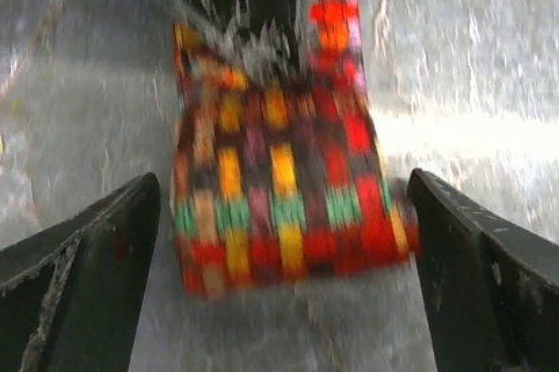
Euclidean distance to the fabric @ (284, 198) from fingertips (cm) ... 3.2
